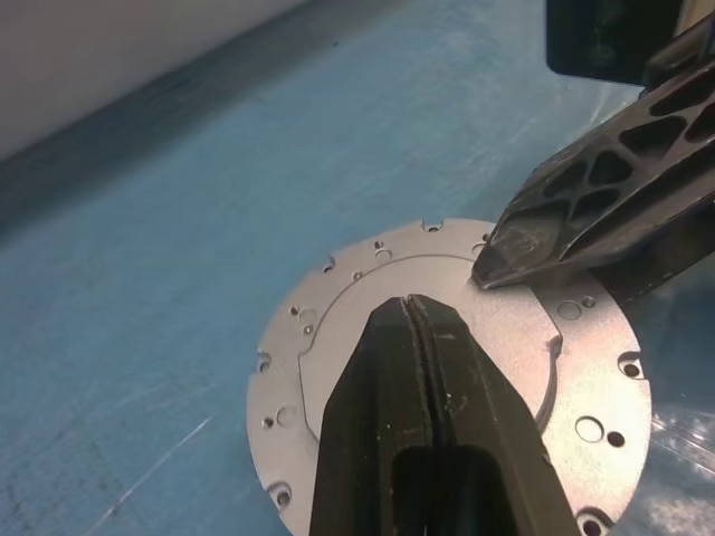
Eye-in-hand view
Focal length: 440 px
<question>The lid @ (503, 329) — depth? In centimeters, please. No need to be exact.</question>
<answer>Around 10 centimeters.</answer>
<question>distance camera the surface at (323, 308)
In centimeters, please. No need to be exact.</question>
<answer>It's roughly 12 centimeters from the lens.</answer>
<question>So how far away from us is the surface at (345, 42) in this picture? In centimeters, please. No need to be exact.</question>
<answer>Approximately 35 centimeters.</answer>
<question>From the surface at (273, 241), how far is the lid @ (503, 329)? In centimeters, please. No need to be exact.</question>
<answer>roughly 13 centimeters</answer>
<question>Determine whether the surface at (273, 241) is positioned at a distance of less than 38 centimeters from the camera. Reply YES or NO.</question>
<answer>YES</answer>
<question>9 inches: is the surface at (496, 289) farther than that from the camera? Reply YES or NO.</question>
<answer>NO</answer>
